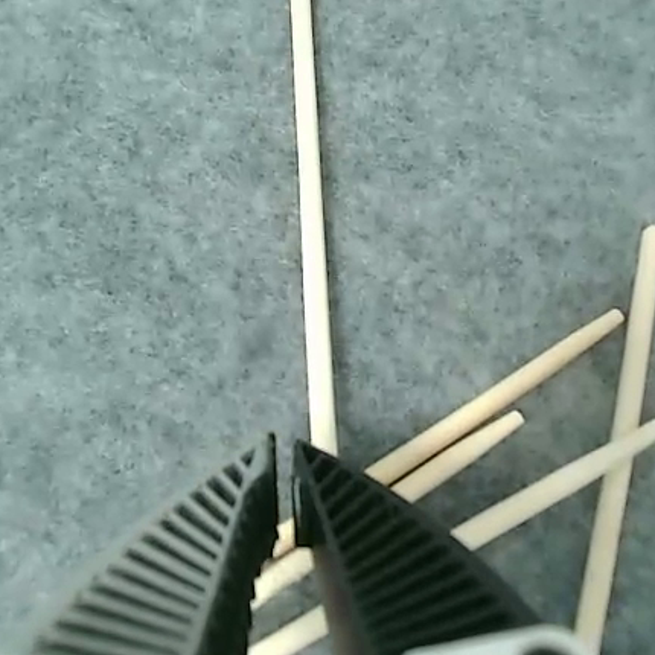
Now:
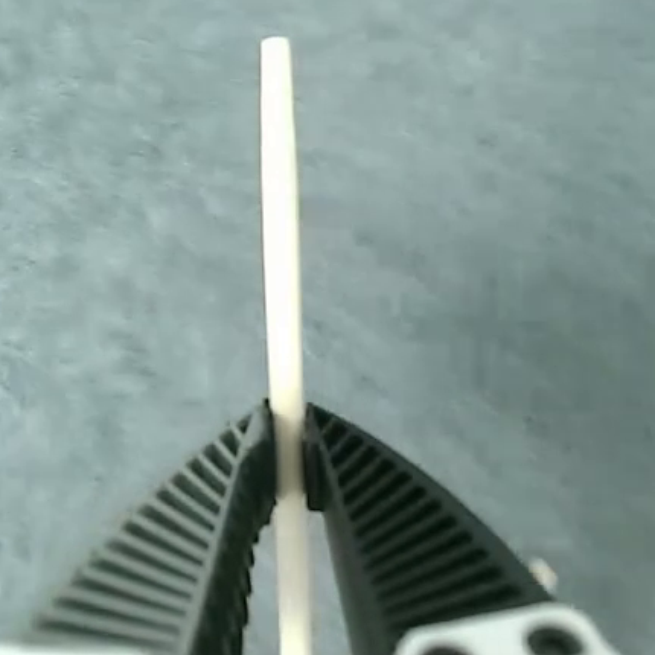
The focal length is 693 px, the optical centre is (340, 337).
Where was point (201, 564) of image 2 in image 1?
on the gripper
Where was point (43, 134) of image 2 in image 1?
out of view
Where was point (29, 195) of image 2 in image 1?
out of view
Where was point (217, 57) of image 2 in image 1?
out of view
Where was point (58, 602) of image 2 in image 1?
on the gripper
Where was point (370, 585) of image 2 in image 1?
on the gripper
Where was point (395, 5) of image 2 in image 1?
out of view
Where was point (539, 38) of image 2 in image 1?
out of view
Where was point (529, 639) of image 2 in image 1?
on the gripper
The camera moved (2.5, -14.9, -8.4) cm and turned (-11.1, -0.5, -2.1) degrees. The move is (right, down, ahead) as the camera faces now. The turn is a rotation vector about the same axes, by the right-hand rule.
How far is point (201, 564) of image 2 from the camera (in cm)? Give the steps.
Same point in image 1: it moves with the camera, so can't triangulate
Depth by eye ≈ 9.2 cm
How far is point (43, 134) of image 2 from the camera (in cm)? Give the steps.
Same point in image 1: out of view, so can't triangulate
Depth by eye ≈ 28.0 cm
